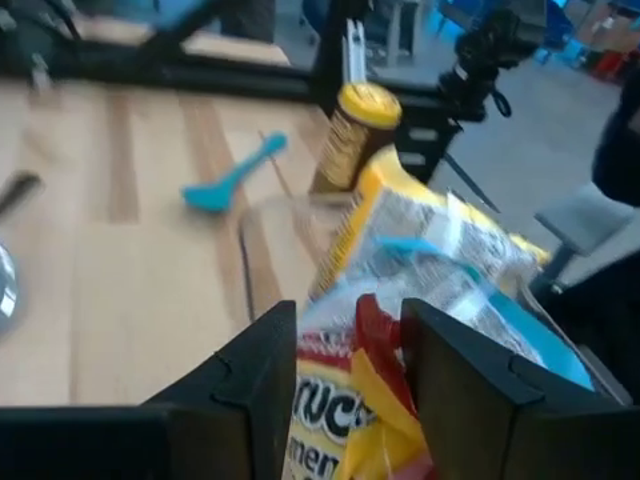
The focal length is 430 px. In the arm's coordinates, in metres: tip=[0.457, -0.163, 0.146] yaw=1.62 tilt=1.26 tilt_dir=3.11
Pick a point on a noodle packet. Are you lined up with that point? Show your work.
Noodle packet: at (420, 282)
Going straight down, the gripper lands: below the picture
Error right in the picture ~ 0.034 m
Error up in the picture ~ 0.042 m
Picture right, in the arm's axes = (cos(yaw), sin(yaw)) = (cos(1.62), sin(1.62)) = (-0.049, 0.999)
Picture up, in the arm's axes = (-sin(yaw), cos(yaw)) = (-0.999, -0.049)
Move = error right * picture right + error up * picture up = 0.034 * (-0.049, 0.999) + 0.042 * (-0.999, -0.049) = (-0.044, 0.032) m
Goal = tip + move = (0.457, -0.163) + (-0.044, 0.032) = (0.413, -0.131) m
Distance to move = sqrt((-0.044)**2 + 0.032**2) = 0.054 m
Lined up (within 0.02 m)? 0.054 >= 0.02, so no
